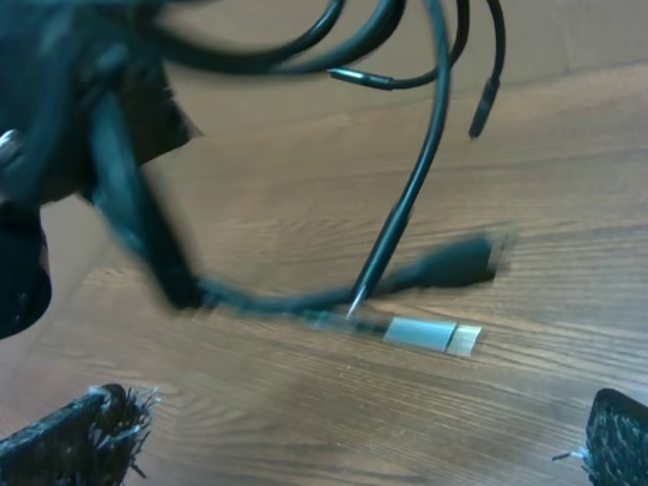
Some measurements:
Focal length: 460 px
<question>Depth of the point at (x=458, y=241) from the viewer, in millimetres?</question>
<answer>522 millimetres.</answer>
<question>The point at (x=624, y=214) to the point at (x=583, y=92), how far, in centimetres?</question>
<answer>21.2 centimetres.</answer>
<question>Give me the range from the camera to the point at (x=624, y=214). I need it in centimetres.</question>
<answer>43.1 centimetres.</answer>
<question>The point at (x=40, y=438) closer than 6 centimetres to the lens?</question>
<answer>No.</answer>
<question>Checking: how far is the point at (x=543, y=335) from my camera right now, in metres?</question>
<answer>0.404 metres.</answer>
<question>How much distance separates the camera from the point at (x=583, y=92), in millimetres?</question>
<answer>558 millimetres.</answer>
